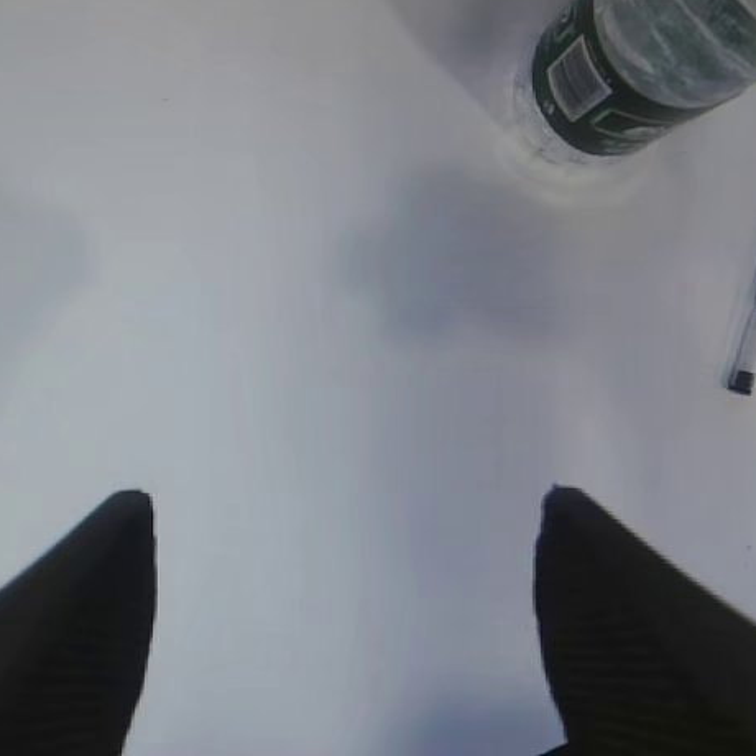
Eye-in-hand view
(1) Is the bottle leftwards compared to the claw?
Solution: no
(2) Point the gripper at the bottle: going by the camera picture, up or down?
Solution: Up, in its own frame.
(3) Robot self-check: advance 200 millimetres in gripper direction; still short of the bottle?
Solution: no
